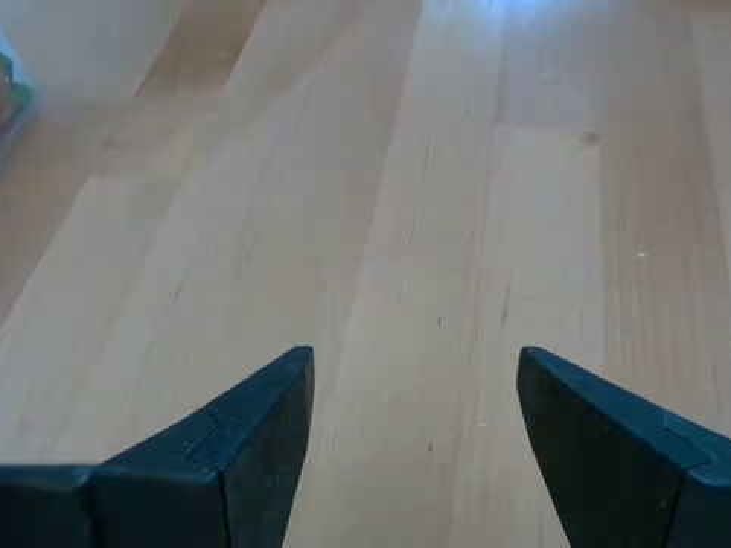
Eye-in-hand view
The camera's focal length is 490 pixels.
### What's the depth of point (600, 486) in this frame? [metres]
0.073

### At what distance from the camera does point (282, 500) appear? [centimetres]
8.3

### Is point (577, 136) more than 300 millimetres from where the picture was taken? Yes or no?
no

